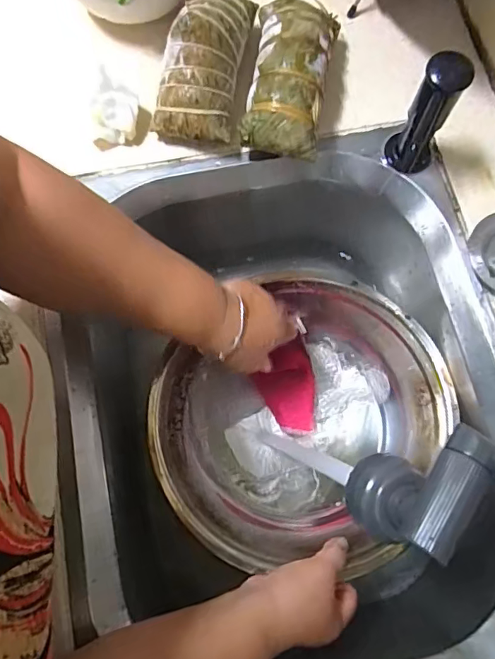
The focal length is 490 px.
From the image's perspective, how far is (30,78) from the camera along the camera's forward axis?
77.4 centimetres

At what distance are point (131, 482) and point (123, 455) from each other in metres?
0.035

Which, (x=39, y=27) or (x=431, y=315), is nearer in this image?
(x=431, y=315)

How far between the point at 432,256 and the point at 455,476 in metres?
0.283

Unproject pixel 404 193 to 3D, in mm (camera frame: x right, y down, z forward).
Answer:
(160, -138, 490)

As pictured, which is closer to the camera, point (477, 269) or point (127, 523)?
point (477, 269)

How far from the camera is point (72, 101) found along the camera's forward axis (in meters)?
0.806

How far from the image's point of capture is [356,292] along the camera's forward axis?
1.738 ft

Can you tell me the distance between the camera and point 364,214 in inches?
22.24

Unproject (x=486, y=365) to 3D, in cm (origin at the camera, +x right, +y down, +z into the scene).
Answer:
(22.0, 3.3, 44.6)

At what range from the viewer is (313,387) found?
56.0cm

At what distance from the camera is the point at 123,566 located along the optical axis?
57.3cm

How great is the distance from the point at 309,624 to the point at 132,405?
327 mm

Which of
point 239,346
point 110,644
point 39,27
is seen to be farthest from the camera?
point 39,27

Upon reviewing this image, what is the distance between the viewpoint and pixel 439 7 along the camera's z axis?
587mm

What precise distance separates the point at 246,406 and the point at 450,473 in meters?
0.333

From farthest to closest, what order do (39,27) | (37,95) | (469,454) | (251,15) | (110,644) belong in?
(37,95) → (39,27) → (251,15) → (110,644) → (469,454)

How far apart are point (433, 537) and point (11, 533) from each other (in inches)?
7.85

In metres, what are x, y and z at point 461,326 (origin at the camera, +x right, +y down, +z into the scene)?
(0.204, -0.003, 0.462)

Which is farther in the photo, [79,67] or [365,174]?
[79,67]

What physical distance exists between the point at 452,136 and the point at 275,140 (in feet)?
0.638

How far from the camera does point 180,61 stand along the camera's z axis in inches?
17.45

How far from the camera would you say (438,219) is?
0.467 m
